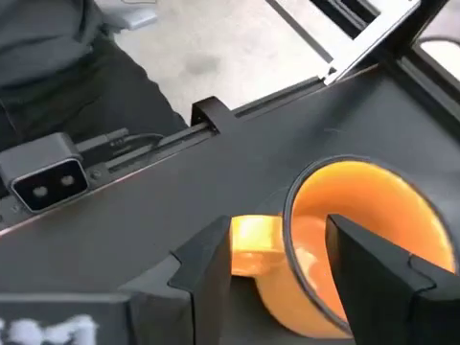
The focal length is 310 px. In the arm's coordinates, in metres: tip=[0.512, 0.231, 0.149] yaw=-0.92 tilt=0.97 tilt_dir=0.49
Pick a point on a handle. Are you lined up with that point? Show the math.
Handle: pixel (252, 239)
Spot straight below the gripper: (218, 306)
Offset right in the image ≈ 0.005 m
Offset up in the image ≈ 0.020 m
Image right, in the arm's axes = (cos(yaw), sin(yaw)) = (cos(-0.92), sin(-0.92)) = (0.606, -0.796)
Image up, in the arm's axes = (-sin(yaw), cos(yaw)) = (0.796, 0.606)
Move = offset right × image right + offset up × image up = 0.005 × (0.606, -0.796) + 0.020 × (0.796, 0.606) = (0.019, 0.008) m
Goal = tip + move = (0.512, 0.231) + (0.019, 0.008) = (0.531, 0.239) m
Distance to move = √(0.019² + 0.008²) = 0.021 m
Lined up (within 0.02 m)? 0.021 ≥ 0.02, so no
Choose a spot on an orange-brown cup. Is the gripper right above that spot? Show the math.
Orange-brown cup: pixel (377, 199)
Spot straight below the gripper: (218, 306)
Offset right in the image ≈ 0.087 m
Offset up in the image ≈ 0.053 m
Image right, in the arm's axes = (cos(yaw), sin(yaw)) = (cos(-0.92), sin(-0.92)) = (0.606, -0.796)
Image up, in the arm's axes = (-sin(yaw), cos(yaw)) = (0.796, 0.606)
Move = offset right × image right + offset up × image up = 0.087 × (0.606, -0.796) + 0.053 × (0.796, 0.606) = (0.095, -0.037) m
Goal = tip + move = (0.512, 0.231) + (0.095, -0.037) = (0.607, 0.194) m
Distance to move = √(0.095² + (-0.037)²) = 0.102 m
Lined up (within 0.02 m)? 0.102 ≥ 0.02, so no
